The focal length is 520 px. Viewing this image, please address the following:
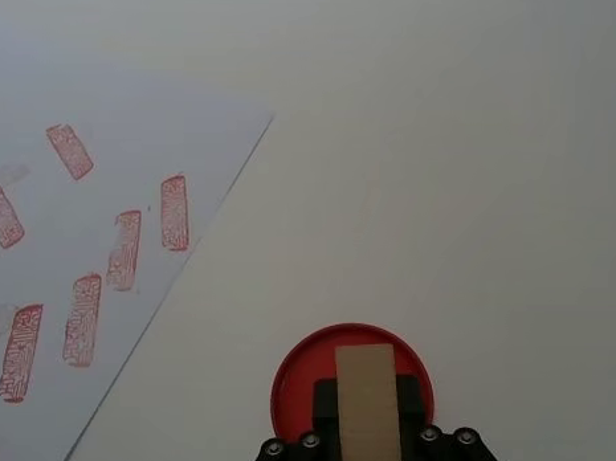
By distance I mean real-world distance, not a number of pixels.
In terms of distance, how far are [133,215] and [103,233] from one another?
0.62 inches

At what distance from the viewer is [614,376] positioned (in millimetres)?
212

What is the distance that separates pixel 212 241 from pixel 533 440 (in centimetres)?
16.6

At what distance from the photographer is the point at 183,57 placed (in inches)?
12.10

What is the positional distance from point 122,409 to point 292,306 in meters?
0.081

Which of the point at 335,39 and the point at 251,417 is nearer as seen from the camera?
the point at 251,417

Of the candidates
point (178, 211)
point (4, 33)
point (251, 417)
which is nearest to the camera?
point (251, 417)

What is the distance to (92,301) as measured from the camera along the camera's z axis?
0.784 ft

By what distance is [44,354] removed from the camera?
8.97 inches

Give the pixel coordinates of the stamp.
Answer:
(367, 419)

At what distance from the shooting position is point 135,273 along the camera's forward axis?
0.245m

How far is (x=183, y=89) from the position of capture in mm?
296

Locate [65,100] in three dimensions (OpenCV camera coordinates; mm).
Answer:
(-130, -70, 297)

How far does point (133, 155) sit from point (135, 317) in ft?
0.289

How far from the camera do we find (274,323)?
0.763 ft

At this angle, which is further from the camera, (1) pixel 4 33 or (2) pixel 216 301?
(1) pixel 4 33

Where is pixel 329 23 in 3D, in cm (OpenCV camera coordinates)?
(1.3, -12.3, 31.5)

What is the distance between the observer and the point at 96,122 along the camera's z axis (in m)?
0.288
